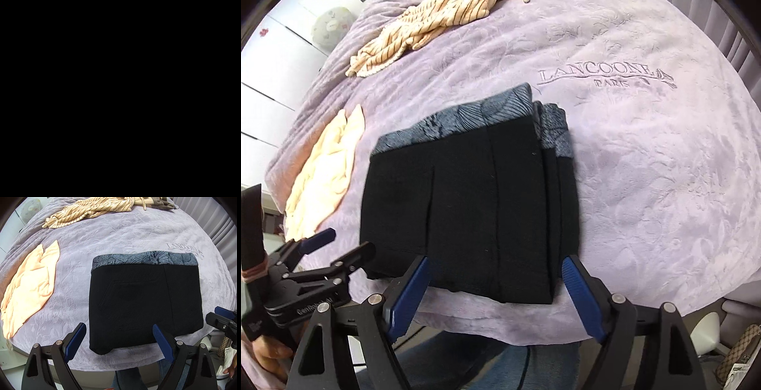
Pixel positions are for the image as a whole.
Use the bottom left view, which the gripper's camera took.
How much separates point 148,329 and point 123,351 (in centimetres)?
8.6

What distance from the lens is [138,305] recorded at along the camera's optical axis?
172mm

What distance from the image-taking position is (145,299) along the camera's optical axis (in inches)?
6.81

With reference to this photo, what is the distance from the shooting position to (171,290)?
171mm

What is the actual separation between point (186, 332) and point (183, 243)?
1.240 feet

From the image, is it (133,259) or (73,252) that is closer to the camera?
(133,259)

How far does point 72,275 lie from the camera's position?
9.96 inches

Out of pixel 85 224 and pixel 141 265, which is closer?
pixel 141 265

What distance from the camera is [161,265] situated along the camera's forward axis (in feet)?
0.591

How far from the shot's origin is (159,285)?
0.572ft

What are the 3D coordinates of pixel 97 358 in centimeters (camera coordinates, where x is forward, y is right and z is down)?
(18.7, -5.2, 15.0)

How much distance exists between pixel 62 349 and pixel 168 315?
0.182m

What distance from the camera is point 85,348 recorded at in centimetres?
19.5

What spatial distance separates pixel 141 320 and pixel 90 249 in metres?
0.276

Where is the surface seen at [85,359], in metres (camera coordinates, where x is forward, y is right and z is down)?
(0.186, -0.085, 0.159)

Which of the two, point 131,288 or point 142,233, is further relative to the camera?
point 142,233

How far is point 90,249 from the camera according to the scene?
0.278 m
